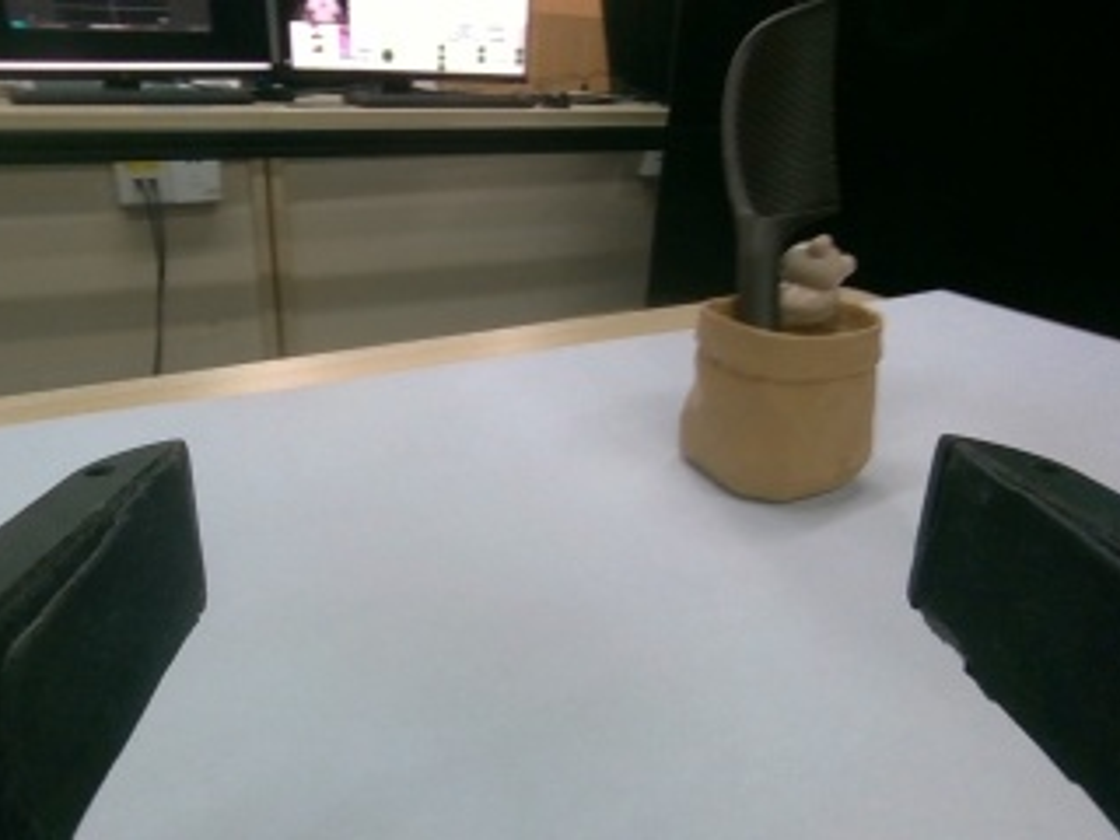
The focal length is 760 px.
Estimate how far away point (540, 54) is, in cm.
199.9
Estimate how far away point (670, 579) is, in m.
0.28
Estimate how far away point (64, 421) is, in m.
0.37
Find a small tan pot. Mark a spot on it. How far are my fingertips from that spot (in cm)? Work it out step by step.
Where the fingertips would meet: at (549, 464), depth ≈ 11.2 cm
Small tan pot: at (782, 404), depth ≈ 30.6 cm
Forward = object depth − fingertip depth = 30.6 − 11.2 = 19.4 cm
Right of the fingertips ≈ 11.3 cm
Down from the fingertips ≈ -1.3 cm
Total distance = √(forward² + right² + down²) = √(19.4² + 11.3² + (-1.3)²) = 22.5 cm
